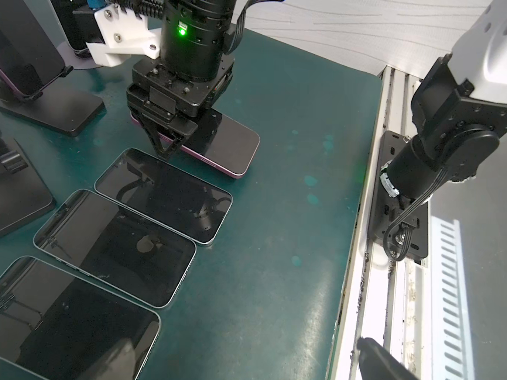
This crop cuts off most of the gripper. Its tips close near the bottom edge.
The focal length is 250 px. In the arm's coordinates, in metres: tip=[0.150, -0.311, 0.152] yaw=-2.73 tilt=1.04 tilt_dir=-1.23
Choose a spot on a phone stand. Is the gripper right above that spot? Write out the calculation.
Phone stand: pixel (61, 108)
Where the gripper would land: (220, 370)
Gap right in the image ≈ -0.224 m
Gap up in the image ≈ 0.279 m
Image right, in the arm's axes = (cos(yaw), sin(yaw)) = (cos(-2.73), sin(-2.73)) = (-0.916, -0.400)
Image up, in the arm's axes = (-sin(yaw), cos(yaw)) = (0.400, -0.916)
Move = gap right × image right + gap up × image up = -0.224 × (-0.916, -0.400) + 0.279 × (0.400, -0.916) = (0.317, -0.166) m
Target = tip + move = (0.150, -0.311) + (0.317, -0.166) = (0.467, -0.477) m
Distance to move = √(0.317² + (-0.166)²) = 0.358 m
Lined up (within 0.02 m)? 0.358 ≥ 0.02, so no
